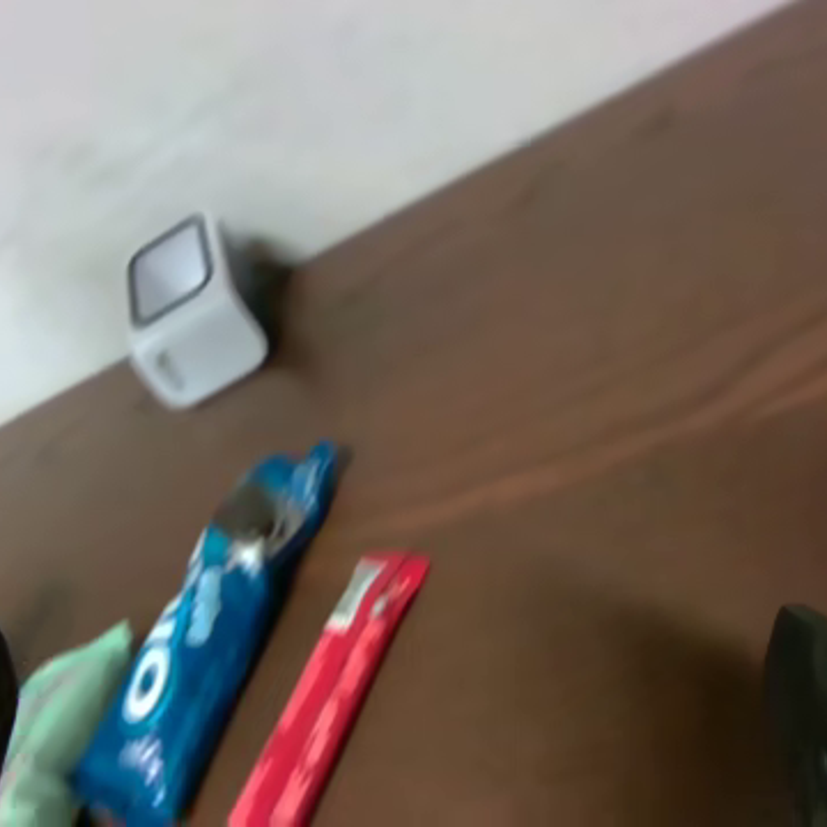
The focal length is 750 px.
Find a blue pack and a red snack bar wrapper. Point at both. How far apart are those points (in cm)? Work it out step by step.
Blue pack: pixel (141, 768), depth ≈ 28.1 cm
Red snack bar wrapper: pixel (288, 777), depth ≈ 25.7 cm
Offset across the image ≈ 5.9 cm
Depth offset = 28.1 − 25.7 = 2.4 cm
Total distance = √(offset across the image² + depth offset²) = √(5.9² + 2.4²) = 6.4 cm
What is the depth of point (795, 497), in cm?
24.0
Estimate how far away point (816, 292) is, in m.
0.30
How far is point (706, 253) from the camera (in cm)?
35.0
